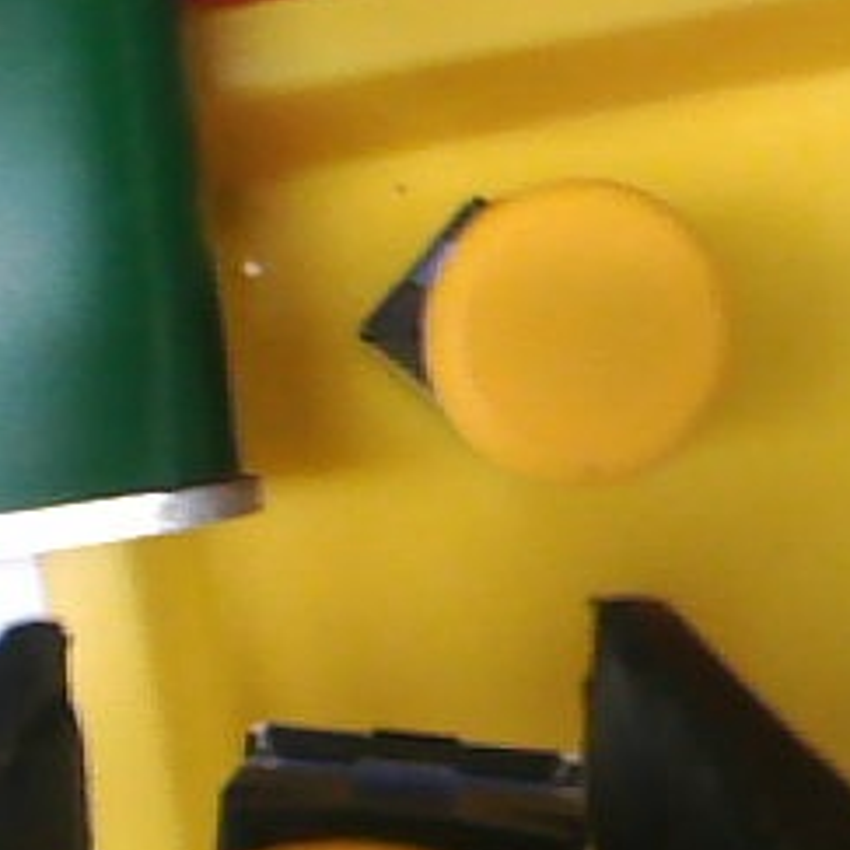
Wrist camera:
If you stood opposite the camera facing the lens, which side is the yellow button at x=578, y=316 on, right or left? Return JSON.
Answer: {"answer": "left"}
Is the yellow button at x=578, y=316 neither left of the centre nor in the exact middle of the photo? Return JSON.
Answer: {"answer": "yes"}
